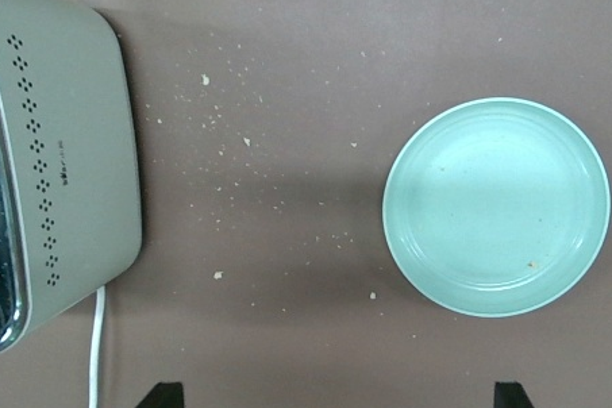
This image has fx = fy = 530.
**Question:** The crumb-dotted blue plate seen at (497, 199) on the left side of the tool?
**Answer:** nope

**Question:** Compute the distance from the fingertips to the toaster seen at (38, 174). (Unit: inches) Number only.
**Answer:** 11.2

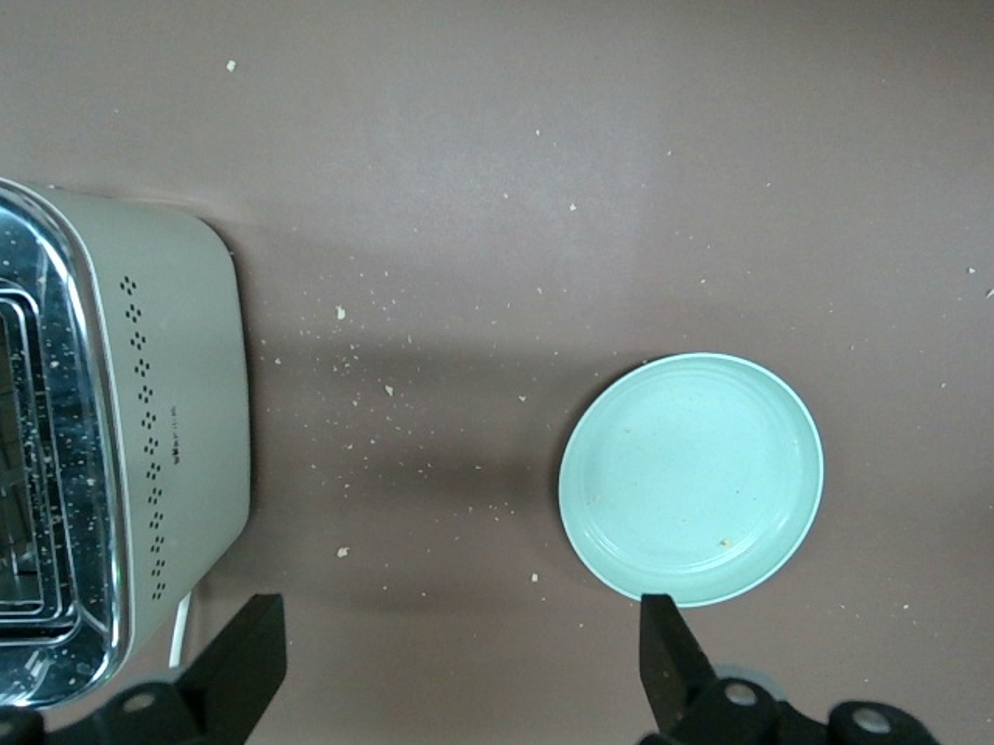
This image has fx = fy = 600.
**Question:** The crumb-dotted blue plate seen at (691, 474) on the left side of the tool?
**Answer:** nope

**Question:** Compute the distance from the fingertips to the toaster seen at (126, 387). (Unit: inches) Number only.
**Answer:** 8.1

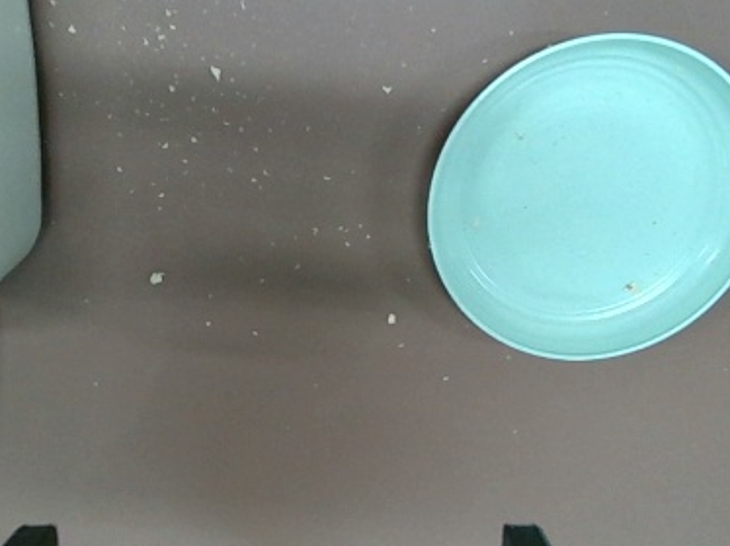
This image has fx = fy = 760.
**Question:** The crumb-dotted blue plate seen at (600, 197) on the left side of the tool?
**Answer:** nope

